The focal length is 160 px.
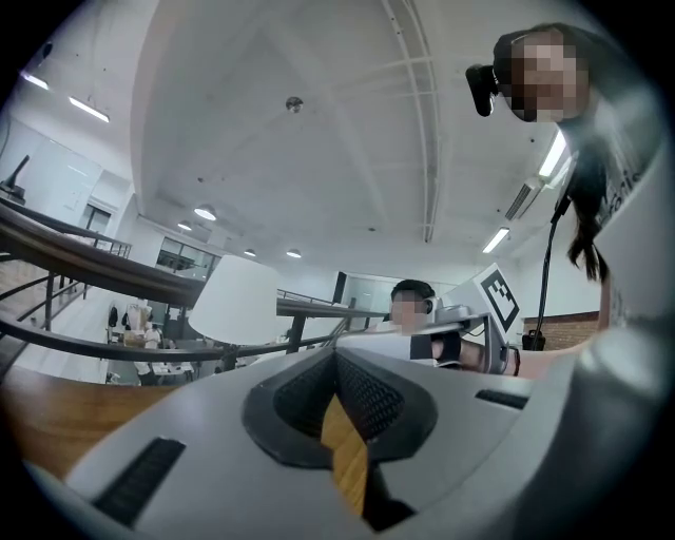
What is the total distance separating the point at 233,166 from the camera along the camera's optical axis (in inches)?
104.26

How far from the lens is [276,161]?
2.569 metres

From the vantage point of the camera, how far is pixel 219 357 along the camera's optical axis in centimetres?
41.5

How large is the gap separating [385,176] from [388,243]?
2391mm

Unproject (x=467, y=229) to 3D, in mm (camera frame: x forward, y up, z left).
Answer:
(3139, 987, -3187)

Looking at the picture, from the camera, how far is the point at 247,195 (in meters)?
3.612

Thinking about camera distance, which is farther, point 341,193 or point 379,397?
point 341,193

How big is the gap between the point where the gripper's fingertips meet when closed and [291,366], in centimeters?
4.6

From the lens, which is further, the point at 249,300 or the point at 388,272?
the point at 388,272

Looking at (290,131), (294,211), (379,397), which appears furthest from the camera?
(294,211)

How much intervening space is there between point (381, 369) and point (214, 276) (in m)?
0.344

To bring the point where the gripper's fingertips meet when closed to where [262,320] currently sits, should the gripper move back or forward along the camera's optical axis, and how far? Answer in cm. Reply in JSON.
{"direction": "forward", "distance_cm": 18.8}

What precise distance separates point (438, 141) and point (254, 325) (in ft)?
8.441

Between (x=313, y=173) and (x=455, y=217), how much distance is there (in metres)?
3.137

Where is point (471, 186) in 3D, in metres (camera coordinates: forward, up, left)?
(2.029, 1.430, -2.315)

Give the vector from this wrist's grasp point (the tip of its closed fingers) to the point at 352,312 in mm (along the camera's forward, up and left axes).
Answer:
(1215, -309, -139)

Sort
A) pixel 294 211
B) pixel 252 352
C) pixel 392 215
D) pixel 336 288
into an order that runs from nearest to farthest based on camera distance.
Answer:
1. pixel 252 352
2. pixel 392 215
3. pixel 294 211
4. pixel 336 288

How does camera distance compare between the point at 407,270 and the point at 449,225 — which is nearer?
the point at 449,225

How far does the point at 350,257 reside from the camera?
202.78 inches

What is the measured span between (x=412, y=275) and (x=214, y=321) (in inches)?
188.28

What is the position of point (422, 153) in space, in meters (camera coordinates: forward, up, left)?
(1.805, 1.665, -1.236)

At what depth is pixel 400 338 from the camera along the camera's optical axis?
0.351 feet

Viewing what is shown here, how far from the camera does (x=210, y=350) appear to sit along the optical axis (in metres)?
0.400

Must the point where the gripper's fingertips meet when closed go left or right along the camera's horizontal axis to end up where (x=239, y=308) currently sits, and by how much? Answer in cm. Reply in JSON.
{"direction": "left", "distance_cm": 18.7}

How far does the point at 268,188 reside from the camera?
3.334 metres

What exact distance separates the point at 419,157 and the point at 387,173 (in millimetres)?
611

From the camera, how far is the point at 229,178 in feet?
9.853
